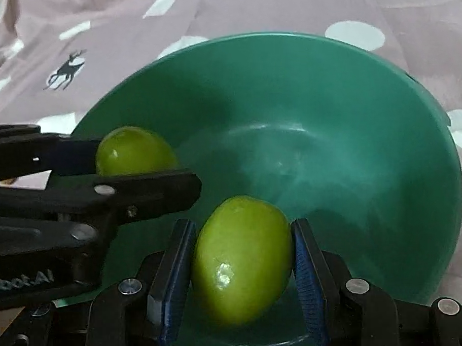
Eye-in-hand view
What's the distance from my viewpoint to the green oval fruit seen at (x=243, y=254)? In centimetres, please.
Close to 9.7 centimetres.
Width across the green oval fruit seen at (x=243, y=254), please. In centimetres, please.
Looks like 3.4 centimetres.
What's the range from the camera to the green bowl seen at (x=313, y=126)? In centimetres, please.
It's 22.1 centimetres away.
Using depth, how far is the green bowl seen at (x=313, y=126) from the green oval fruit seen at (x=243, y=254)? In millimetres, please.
About 143 millimetres.
